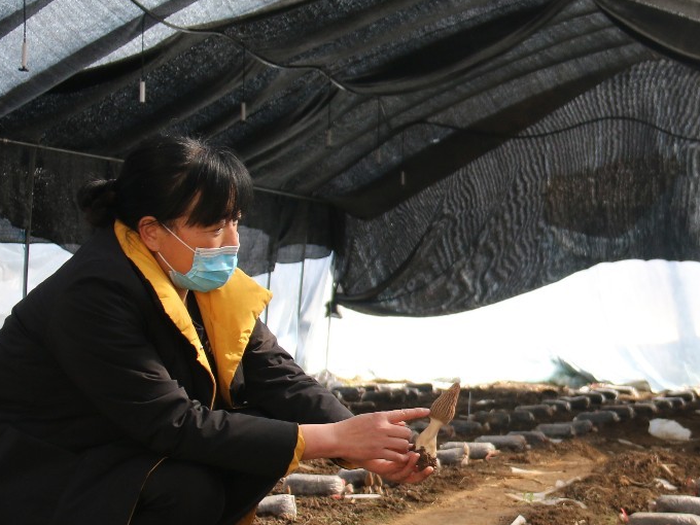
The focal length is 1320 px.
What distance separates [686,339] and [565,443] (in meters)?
4.86

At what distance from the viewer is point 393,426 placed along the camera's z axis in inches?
134

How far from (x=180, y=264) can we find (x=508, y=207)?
9612 mm

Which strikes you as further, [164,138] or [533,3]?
[533,3]

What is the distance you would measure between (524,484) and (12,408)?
4.12 m

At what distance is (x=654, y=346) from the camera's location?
1328cm

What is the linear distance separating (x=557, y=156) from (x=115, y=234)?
30.9ft

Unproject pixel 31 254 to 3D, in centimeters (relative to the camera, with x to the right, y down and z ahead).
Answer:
(-231, -5, 1008)

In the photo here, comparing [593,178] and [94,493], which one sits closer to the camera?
[94,493]

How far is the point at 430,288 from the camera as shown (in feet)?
44.3

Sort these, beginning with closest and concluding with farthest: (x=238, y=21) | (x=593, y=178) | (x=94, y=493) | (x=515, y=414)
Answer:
(x=94, y=493) < (x=238, y=21) < (x=515, y=414) < (x=593, y=178)

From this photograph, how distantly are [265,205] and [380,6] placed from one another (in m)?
3.85

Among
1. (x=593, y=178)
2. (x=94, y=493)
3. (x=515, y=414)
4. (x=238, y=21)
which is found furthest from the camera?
(x=593, y=178)

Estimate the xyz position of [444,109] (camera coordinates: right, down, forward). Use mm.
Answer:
(866, -1400, 12150)

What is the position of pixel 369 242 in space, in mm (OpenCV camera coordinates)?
(203, -205, 13691)

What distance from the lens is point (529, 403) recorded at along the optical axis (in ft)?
38.5

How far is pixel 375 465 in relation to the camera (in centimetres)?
342

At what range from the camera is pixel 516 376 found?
1351cm

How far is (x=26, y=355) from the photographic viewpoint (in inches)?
137

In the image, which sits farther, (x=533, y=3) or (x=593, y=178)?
(x=593, y=178)

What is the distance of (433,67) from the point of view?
9497mm

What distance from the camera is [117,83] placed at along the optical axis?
892 centimetres

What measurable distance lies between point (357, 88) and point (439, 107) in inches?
100.0
